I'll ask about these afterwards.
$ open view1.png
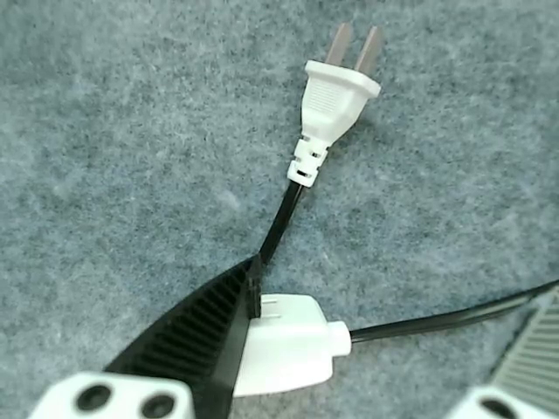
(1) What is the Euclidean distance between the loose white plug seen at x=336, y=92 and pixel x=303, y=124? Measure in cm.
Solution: 1.5
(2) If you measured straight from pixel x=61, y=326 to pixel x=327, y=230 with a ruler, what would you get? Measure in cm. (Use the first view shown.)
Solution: 10.4
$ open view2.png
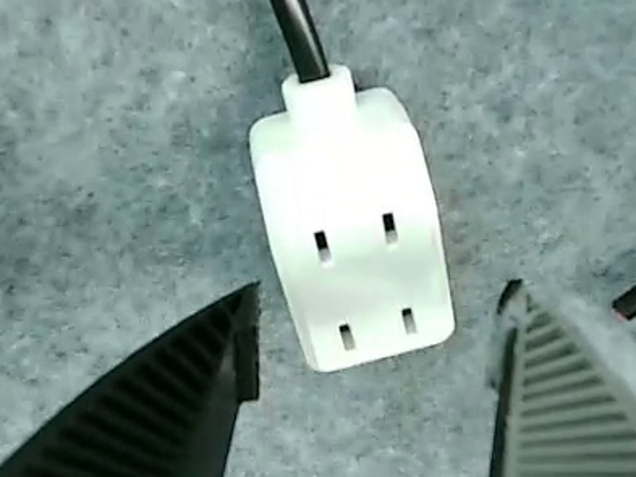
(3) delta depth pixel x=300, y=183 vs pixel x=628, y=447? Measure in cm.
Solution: 3.2
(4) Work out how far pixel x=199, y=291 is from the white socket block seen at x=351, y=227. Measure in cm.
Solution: 4.5
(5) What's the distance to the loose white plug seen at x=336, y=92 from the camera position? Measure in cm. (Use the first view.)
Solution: 12.1
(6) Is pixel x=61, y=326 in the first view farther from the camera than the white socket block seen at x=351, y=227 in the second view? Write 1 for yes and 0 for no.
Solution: 1
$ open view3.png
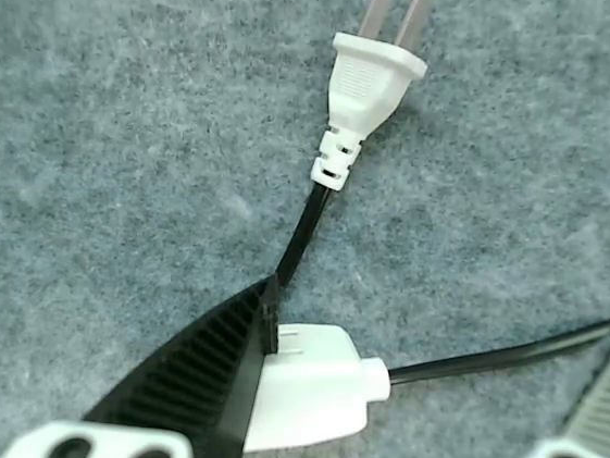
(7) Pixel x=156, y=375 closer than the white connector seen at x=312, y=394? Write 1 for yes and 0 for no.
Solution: 1
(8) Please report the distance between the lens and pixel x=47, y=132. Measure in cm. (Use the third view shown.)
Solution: 14.2
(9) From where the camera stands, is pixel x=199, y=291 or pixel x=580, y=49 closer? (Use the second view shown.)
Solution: pixel x=580, y=49
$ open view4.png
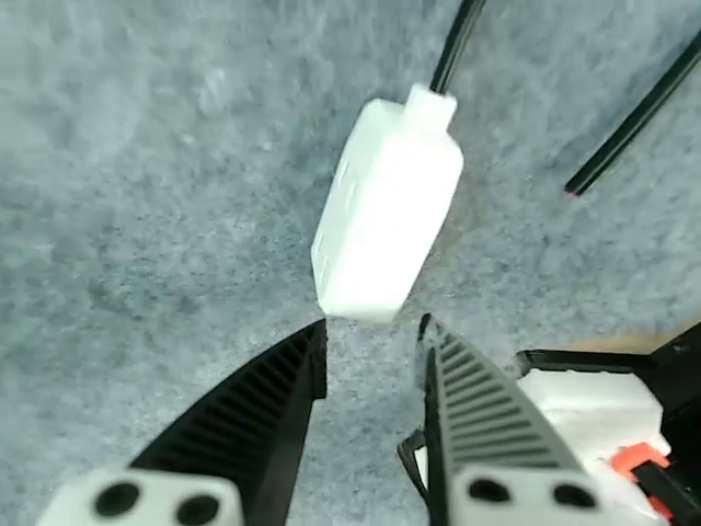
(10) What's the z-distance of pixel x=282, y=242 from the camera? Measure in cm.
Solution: 14.1
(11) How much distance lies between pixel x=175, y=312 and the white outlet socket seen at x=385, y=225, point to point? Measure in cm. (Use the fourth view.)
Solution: 7.6
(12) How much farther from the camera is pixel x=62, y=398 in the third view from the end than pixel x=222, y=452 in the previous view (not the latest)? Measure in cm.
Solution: 8.5
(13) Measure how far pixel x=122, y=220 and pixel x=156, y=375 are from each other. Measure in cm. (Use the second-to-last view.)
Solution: 6.5
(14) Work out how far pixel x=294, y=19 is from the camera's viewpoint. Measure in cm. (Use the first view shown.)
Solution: 13.6
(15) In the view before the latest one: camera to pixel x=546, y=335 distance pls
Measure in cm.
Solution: 13.7
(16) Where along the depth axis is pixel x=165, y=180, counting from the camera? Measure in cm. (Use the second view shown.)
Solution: 13.8
